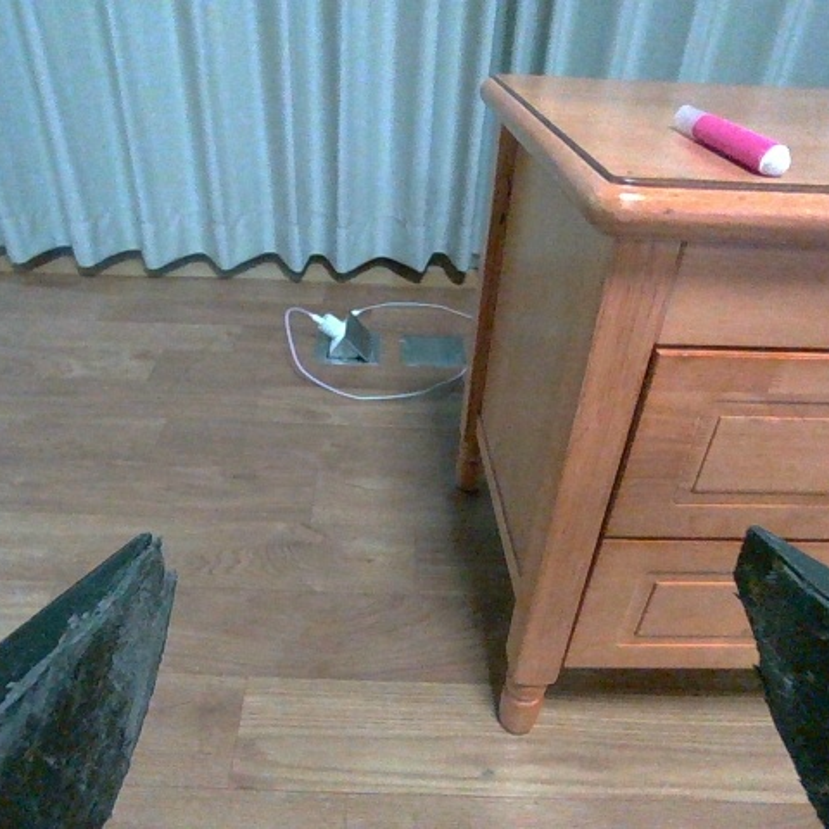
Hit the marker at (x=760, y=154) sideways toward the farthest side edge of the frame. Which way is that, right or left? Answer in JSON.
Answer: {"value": "left"}
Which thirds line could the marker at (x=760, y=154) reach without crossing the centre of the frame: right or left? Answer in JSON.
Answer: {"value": "right"}
